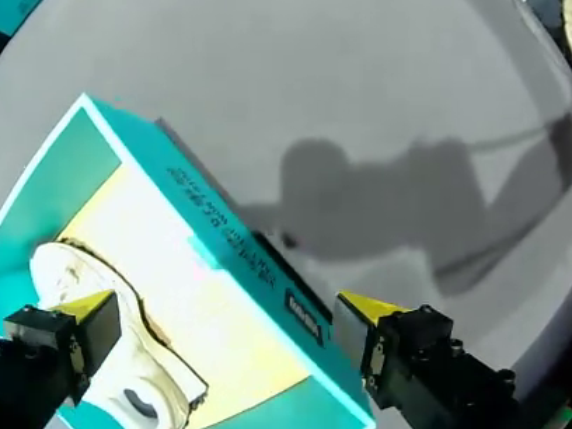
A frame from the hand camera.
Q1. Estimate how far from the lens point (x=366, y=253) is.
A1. 13.0 inches

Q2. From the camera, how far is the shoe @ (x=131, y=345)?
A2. 10.8 inches

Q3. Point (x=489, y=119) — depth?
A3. 12.4 inches

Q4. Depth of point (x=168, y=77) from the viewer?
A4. 12.2 inches

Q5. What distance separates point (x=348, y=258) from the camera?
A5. 13.0 inches

